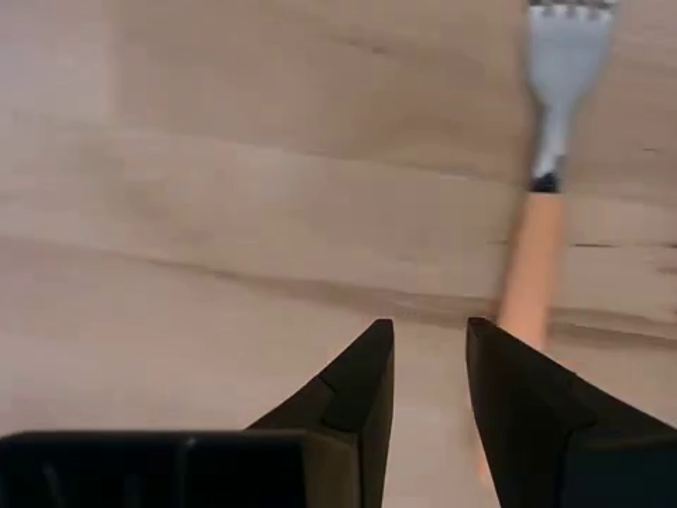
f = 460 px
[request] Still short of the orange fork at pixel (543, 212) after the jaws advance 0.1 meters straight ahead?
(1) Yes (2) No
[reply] (2)
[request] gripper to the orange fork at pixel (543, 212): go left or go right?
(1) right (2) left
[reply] (1)
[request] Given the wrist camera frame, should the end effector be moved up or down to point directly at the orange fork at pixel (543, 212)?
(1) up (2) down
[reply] (1)
